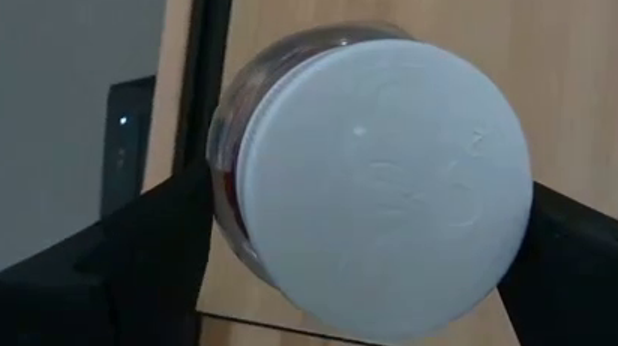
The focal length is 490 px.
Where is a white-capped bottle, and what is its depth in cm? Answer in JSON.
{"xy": [372, 187], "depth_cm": 7.7}
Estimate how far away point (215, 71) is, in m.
0.223
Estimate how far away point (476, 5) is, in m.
0.195
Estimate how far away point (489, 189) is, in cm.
7.9
